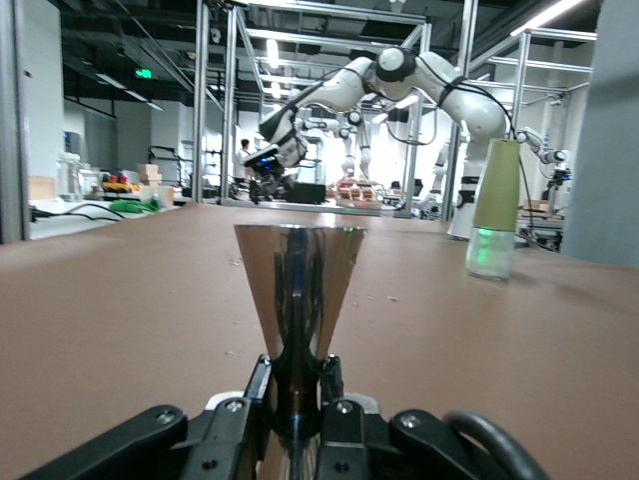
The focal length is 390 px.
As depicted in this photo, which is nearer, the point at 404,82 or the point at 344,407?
the point at 344,407

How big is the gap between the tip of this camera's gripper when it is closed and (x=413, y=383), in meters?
0.145

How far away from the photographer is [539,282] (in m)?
0.653

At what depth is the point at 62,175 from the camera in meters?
1.568

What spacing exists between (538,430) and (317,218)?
1317mm

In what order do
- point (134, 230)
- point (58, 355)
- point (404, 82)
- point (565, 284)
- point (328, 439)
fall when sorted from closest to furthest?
1. point (328, 439)
2. point (58, 355)
3. point (565, 284)
4. point (134, 230)
5. point (404, 82)

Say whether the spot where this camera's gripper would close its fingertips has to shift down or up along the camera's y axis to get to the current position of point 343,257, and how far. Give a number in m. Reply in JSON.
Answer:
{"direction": "up", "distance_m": 0.058}

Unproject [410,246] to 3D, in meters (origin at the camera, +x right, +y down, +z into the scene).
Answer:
(0.219, 0.005, 0.963)

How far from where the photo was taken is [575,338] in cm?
39.7

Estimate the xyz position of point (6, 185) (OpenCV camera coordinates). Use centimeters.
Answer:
(-45.6, -8.5, 55.4)

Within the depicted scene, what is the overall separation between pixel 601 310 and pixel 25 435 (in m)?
0.604

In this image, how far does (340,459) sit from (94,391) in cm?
21.4

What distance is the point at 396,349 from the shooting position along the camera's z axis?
1.116ft

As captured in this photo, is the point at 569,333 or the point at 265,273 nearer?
the point at 265,273

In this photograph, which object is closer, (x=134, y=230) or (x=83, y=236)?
(x=83, y=236)

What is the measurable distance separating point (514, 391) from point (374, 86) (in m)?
1.071

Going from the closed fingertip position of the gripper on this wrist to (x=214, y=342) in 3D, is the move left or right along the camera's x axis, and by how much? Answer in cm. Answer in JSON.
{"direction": "left", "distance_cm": 8.1}

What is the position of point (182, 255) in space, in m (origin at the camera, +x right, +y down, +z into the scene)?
(-0.239, 0.019, 0.657)

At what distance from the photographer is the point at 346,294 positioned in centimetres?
50.4

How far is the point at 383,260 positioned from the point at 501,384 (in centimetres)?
47.1

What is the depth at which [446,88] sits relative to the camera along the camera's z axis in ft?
3.588

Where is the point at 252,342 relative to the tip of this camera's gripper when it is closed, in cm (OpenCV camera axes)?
(-5.0, 2.2, 16.7)

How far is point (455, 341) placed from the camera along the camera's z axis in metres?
0.369

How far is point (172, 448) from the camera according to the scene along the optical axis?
0.106m

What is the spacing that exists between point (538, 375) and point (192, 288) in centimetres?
37.7

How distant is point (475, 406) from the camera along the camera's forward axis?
0.841 feet

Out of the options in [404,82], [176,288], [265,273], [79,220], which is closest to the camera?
[265,273]
